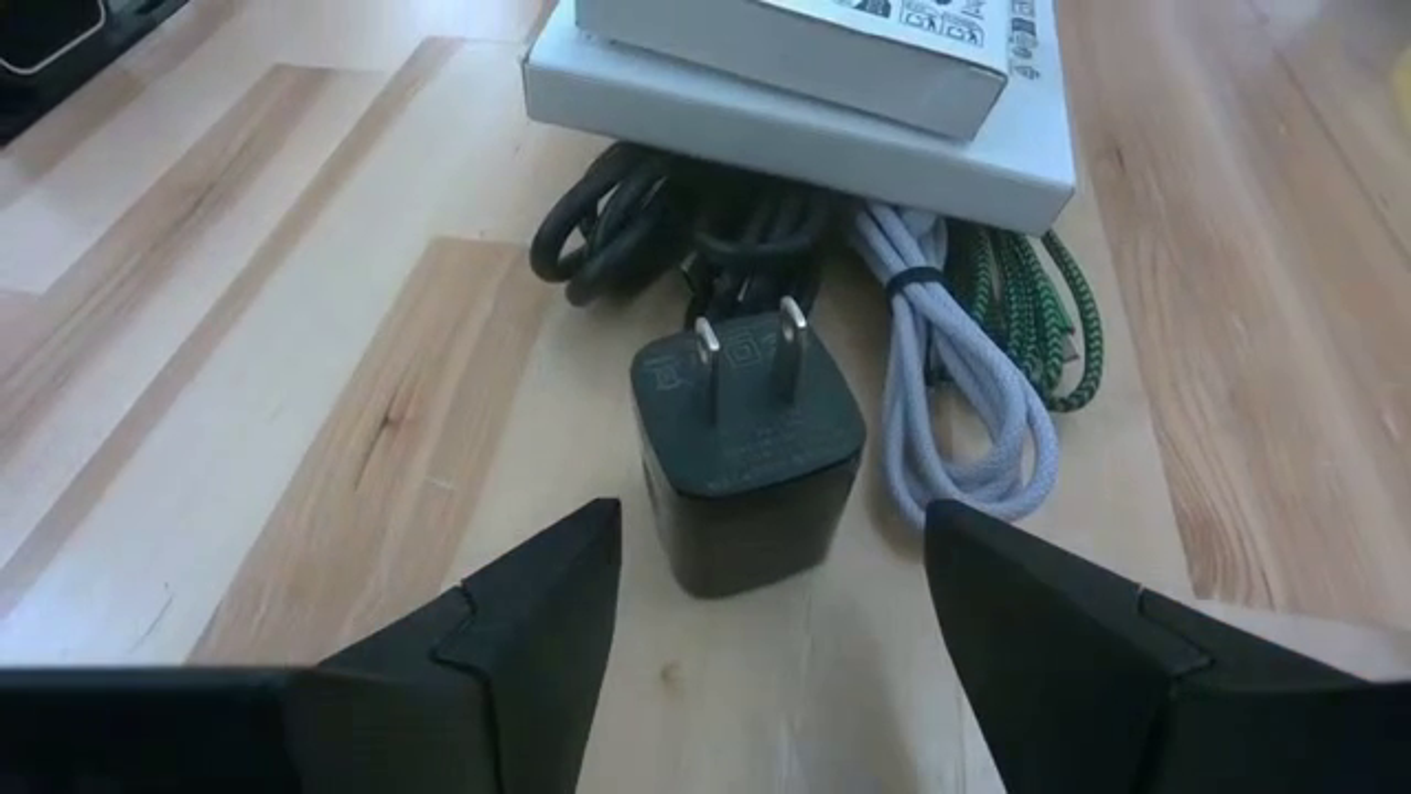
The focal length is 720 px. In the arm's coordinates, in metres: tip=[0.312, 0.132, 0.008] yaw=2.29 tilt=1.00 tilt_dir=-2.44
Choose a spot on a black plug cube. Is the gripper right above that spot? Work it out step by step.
Black plug cube: pixel (752, 428)
Going straight down, the gripper lands at: (778, 521)
Error right in the picture ~ -0.003 m
Error up in the picture ~ 0.010 m
Picture right, in the arm's axes = (cos(yaw), sin(yaw)) = (cos(2.29), sin(2.29)) = (-0.659, 0.752)
Picture up, in the arm's axes = (-sin(yaw), cos(yaw)) = (-0.752, -0.659)
Move = error right * picture right + error up * picture up = -0.003 * (-0.659, 0.752) + 0.010 * (-0.752, -0.659) = (-0.006, -0.009) m
Target = tip + move = (0.312, 0.132) + (-0.006, -0.009) = (0.306, 0.123) m
Distance to move = sqrt((-0.006)**2 + (-0.009)**2) = 0.011 m
Lined up (within 0.02 m)? 0.011 < 0.02, so yes
